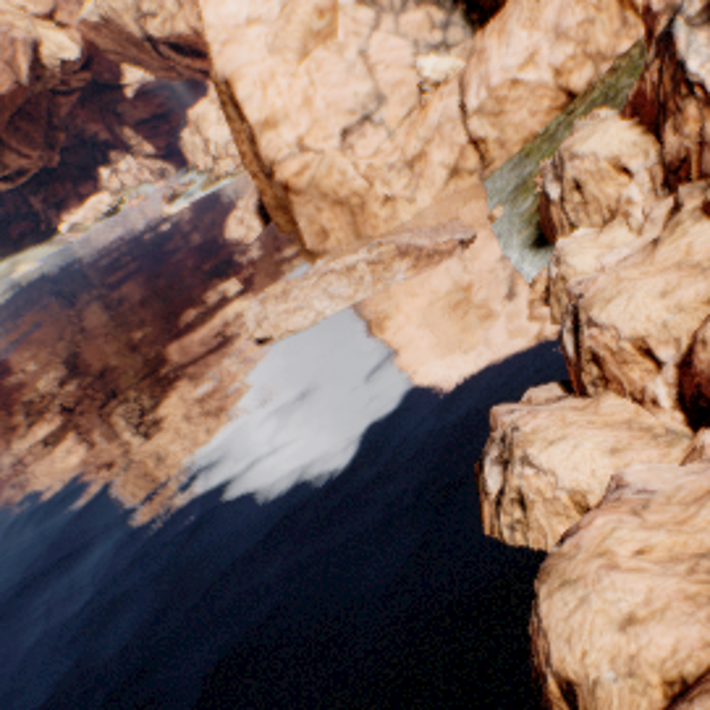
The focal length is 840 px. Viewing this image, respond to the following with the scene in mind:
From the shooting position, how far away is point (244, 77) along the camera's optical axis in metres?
62.0

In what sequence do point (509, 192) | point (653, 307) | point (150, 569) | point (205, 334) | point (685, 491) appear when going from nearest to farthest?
point (685, 491), point (653, 307), point (150, 569), point (509, 192), point (205, 334)

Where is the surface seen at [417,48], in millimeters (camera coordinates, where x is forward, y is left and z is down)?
(63089, -5048, -21497)

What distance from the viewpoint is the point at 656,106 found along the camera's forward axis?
3058 cm

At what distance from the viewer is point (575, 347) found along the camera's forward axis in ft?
81.7

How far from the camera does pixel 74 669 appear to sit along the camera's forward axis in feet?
89.6

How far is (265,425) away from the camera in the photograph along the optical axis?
3706 centimetres

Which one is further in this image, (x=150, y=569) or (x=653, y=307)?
(x=150, y=569)

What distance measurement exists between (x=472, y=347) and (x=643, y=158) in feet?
31.2

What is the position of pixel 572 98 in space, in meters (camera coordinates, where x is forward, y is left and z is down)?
(50.63, -13.23, -15.13)

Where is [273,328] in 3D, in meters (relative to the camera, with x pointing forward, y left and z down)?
(46.84, 3.95, -1.16)

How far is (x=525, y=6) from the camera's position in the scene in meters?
54.8

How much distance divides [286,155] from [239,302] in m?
10.5

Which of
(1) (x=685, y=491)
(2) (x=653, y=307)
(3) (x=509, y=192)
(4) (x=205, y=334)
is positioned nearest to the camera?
(1) (x=685, y=491)

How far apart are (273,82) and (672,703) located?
57374mm

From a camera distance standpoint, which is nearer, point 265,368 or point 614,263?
point 614,263

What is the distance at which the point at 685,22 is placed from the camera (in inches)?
1112

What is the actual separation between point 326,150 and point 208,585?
40387mm

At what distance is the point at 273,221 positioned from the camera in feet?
234

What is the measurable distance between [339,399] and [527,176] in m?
19.1

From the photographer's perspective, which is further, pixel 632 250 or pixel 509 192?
pixel 509 192

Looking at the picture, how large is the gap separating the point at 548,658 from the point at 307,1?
5745cm

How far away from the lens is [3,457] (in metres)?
53.6
